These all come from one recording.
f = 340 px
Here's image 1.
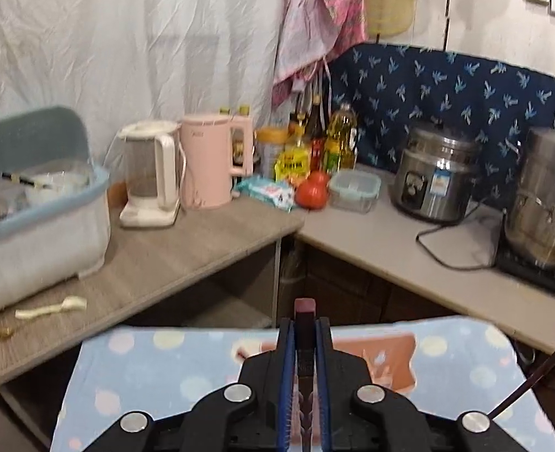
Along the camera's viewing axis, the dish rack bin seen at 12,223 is 41 centimetres out.
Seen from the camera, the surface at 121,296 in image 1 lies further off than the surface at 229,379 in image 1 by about 8 centimetres.
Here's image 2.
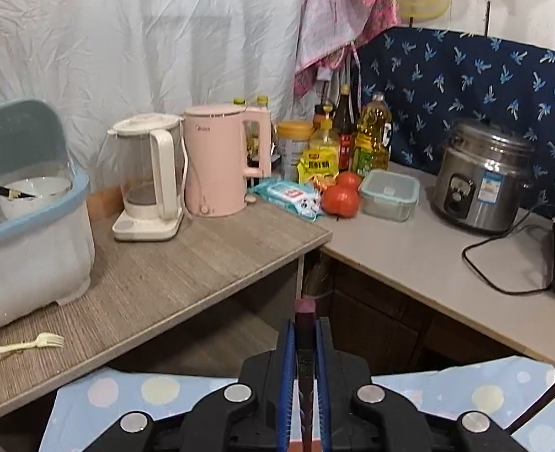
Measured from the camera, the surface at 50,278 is 42 centimetres away.
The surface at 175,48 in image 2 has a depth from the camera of 72 centimetres.
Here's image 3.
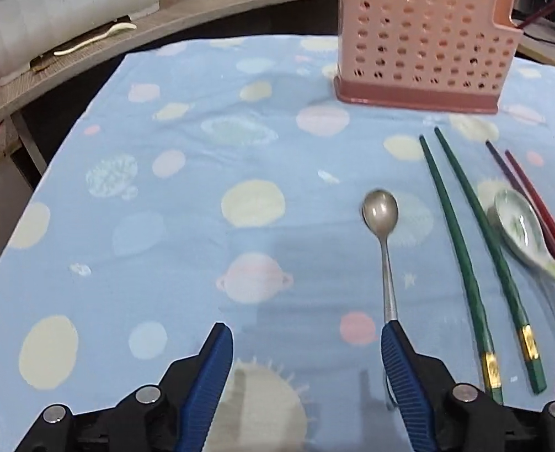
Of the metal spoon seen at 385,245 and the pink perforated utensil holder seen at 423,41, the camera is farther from the pink perforated utensil holder.
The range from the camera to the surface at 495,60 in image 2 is 78 centimetres.
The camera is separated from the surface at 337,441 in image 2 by 6 centimetres.
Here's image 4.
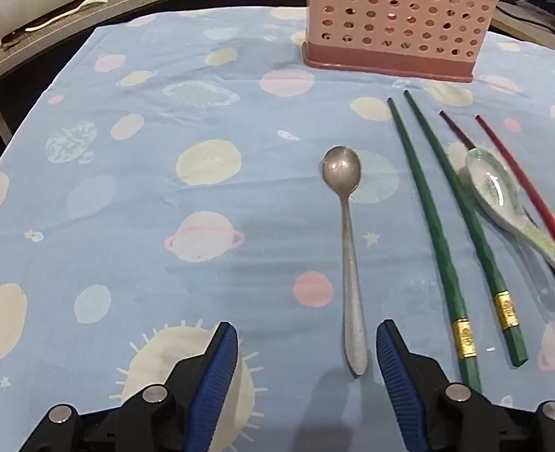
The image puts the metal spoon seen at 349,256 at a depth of 17 centimetres.
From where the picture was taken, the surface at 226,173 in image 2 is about 71 centimetres away.
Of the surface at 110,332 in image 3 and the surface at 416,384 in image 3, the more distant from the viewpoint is the surface at 110,332 in image 3.
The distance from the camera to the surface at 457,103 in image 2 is 93 centimetres.
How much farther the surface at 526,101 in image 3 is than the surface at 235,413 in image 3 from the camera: 17 centimetres.
